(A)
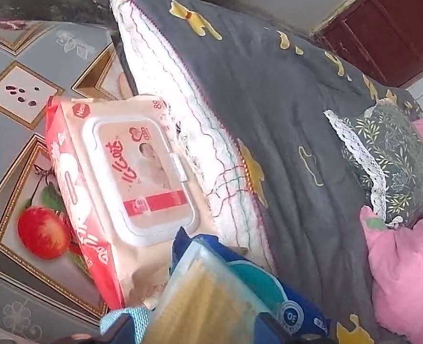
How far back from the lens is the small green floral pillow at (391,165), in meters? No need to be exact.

roughly 0.55 metres

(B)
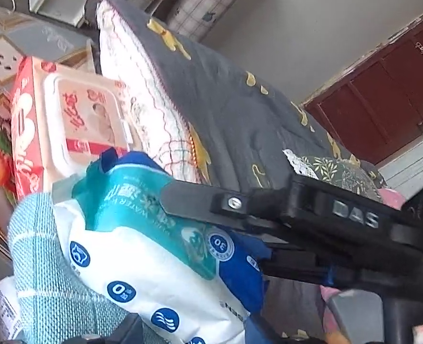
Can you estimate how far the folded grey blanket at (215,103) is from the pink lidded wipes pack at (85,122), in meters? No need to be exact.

roughly 0.25 metres

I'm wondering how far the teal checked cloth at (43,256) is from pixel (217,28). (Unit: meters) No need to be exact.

roughly 2.03 metres

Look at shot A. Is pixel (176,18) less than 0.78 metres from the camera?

yes

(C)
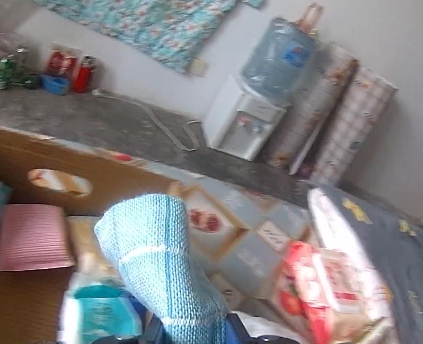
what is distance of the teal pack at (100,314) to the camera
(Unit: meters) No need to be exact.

roughly 0.31 metres

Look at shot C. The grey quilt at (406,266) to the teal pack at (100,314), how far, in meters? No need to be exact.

roughly 0.72 metres

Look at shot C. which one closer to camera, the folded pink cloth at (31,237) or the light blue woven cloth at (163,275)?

the light blue woven cloth

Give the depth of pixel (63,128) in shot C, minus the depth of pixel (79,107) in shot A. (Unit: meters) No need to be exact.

1.16 metres

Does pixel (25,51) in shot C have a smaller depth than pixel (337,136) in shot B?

yes

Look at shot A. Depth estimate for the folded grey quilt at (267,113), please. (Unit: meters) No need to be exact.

roughly 0.46 metres

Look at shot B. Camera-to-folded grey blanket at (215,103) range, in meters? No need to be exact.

roughly 0.50 metres

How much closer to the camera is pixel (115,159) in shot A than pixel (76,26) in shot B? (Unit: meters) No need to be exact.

1.17 metres

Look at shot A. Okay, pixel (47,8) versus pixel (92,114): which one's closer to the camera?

pixel (92,114)

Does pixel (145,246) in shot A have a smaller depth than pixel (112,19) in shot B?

yes

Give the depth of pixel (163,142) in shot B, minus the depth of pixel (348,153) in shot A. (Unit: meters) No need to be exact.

-0.27 metres

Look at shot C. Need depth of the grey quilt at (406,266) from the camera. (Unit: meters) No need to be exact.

roughly 0.74 metres

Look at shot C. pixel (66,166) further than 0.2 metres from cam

yes

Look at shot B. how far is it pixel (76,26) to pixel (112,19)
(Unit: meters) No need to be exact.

roughly 1.21 metres

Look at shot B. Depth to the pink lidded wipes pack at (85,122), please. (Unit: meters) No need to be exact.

roughly 0.28 metres

